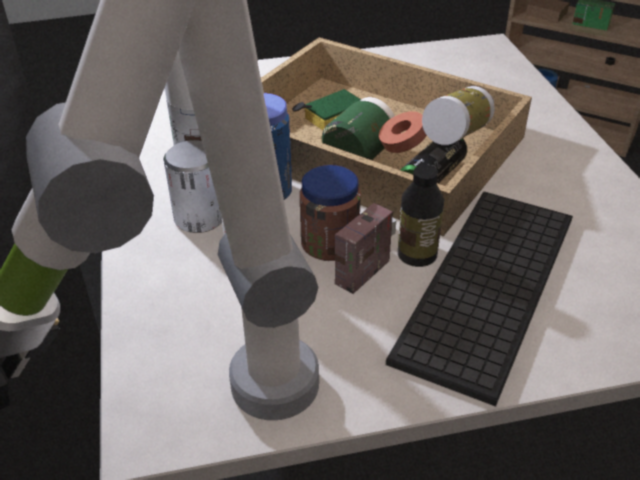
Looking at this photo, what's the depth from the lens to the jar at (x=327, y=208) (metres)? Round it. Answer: 0.93 m
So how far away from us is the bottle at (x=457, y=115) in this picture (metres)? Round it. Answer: 1.04 m
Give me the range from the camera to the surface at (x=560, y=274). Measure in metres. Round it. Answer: 0.97 m
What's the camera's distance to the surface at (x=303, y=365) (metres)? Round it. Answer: 0.81 m
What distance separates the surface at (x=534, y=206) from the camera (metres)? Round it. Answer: 1.06 m
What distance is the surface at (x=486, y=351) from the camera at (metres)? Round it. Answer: 0.85 m
